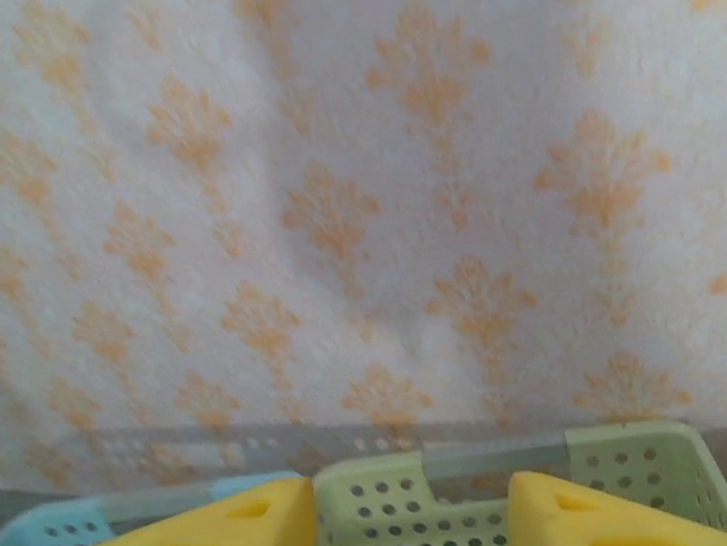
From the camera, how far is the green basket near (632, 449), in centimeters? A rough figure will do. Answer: Roughly 30 cm.
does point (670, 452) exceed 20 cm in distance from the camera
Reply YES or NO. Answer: YES
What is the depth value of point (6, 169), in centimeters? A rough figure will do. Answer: I'd say 41 cm.
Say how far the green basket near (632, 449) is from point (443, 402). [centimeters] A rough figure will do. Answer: Roughly 11 cm in a straight line.
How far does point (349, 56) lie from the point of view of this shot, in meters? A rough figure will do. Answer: Depth: 0.29 m.
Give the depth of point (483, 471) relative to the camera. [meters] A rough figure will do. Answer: I'd say 0.32 m.
